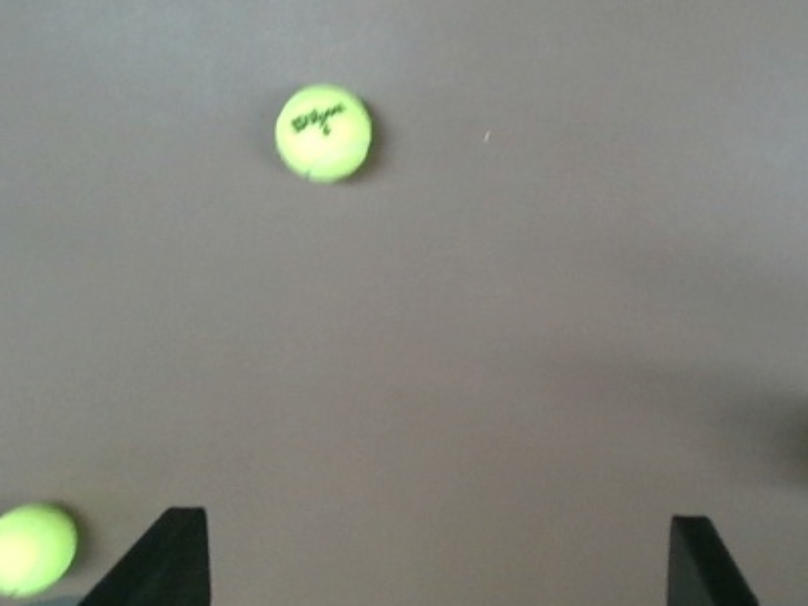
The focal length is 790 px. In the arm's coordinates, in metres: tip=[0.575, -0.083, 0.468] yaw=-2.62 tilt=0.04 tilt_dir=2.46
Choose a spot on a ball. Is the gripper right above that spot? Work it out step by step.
Ball: pixel (324, 124)
Spot straight below the gripper: (469, 269)
Gap right in the picture: about -0.100 m
Gap up in the picture: about 0.114 m
Picture right, in the arm's axes = (cos(yaw), sin(yaw)) = (cos(-2.62), sin(-2.62)) = (-0.867, -0.498)
Picture up, in the arm's axes = (-sin(yaw), cos(yaw)) = (0.498, -0.867)
Move = gap right * picture right + gap up * picture up = -0.100 * (-0.867, -0.498) + 0.114 * (0.498, -0.867) = (0.143, -0.049) m
New position = tip + move = (0.575, -0.083) + (0.143, -0.049) = (0.718, -0.132) m
Length of the move = sqrt(0.143^2 + (-0.049)^2) = 0.151 m
Lined up (within 0.02 m)? 0.151 >= 0.02, so no
